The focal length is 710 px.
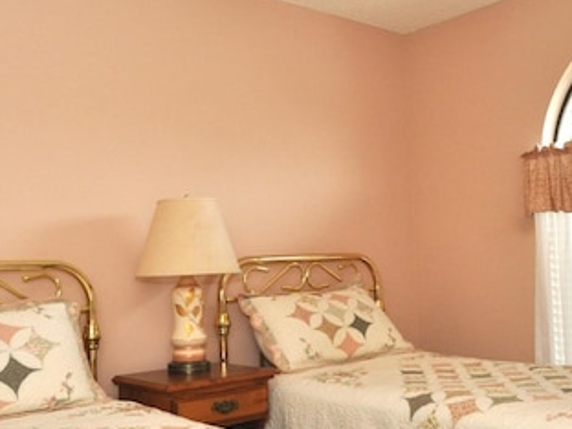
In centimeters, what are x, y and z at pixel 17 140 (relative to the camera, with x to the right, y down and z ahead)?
(-106, -29, 284)

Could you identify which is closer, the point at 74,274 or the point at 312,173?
the point at 74,274

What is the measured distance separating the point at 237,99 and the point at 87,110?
81 centimetres

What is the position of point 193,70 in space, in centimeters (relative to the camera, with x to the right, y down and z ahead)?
(-44, -69, 340)

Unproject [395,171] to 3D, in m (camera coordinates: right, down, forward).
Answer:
(0.66, -0.26, 4.30)

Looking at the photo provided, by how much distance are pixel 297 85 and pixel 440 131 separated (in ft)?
3.09

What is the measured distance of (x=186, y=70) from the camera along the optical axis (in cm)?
338

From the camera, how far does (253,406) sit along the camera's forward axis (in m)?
2.92

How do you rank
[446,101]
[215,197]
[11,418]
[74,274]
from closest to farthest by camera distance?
[11,418]
[74,274]
[215,197]
[446,101]

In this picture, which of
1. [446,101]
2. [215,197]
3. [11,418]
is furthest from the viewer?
[446,101]

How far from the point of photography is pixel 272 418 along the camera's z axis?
9.68 feet

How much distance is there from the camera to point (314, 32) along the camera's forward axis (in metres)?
3.93

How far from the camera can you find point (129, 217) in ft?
10.3

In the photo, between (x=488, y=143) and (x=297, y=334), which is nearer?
(x=297, y=334)

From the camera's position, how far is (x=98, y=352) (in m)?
2.97

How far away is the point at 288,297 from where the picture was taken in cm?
334

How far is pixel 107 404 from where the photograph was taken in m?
2.45

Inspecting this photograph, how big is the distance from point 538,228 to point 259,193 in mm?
1439

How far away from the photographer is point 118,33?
316 cm

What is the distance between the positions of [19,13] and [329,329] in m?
1.87

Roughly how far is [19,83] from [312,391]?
1679 mm

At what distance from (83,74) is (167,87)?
1.35 feet
